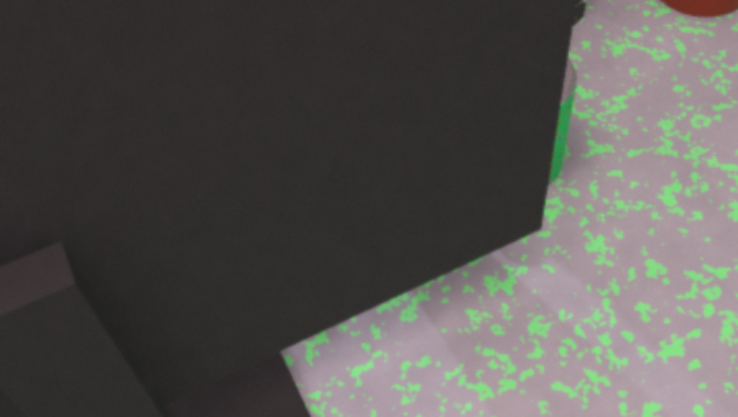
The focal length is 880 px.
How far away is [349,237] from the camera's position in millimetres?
503

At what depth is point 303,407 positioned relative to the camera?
628mm

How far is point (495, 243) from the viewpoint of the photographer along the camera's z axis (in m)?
0.590

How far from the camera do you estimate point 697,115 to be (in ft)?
2.523
